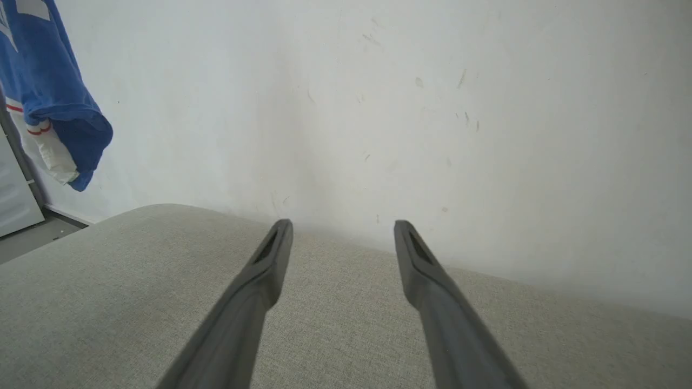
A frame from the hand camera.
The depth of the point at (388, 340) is 261 mm.
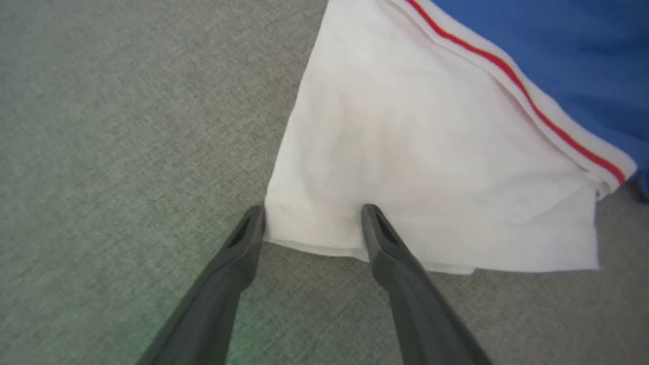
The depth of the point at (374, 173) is 107 mm.
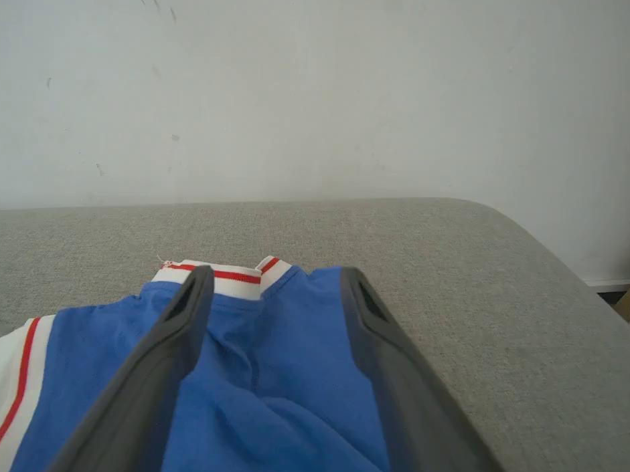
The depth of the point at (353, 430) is 169 mm.
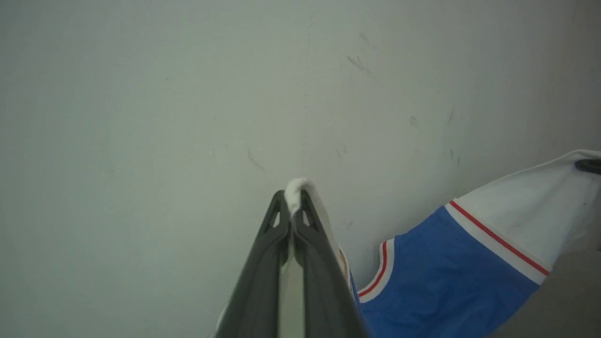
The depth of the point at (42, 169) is 184 mm.
